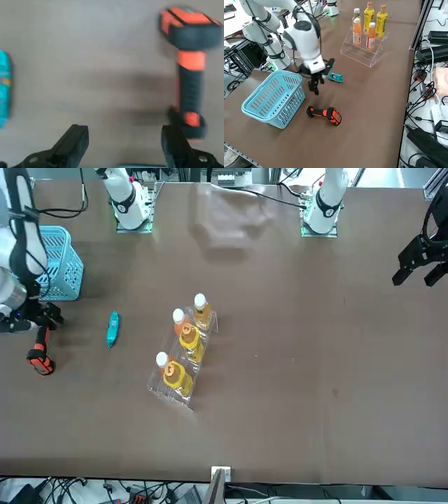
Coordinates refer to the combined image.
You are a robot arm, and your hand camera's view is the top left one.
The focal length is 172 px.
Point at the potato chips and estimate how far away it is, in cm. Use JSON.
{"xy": [1, 89], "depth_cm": 27.0}
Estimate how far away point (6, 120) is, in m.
0.29
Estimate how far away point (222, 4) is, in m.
0.28
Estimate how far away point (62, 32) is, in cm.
27.6
